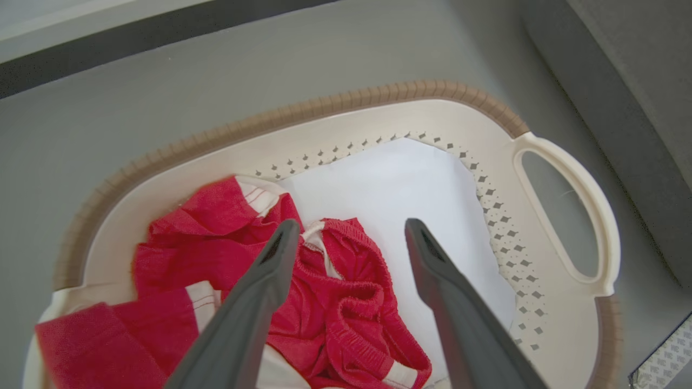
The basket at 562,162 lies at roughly 15.9 centimeters from the camera.
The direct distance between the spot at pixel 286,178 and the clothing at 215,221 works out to 6.9 centimeters.
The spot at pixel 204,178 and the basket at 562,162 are 23.3 centimeters apart.
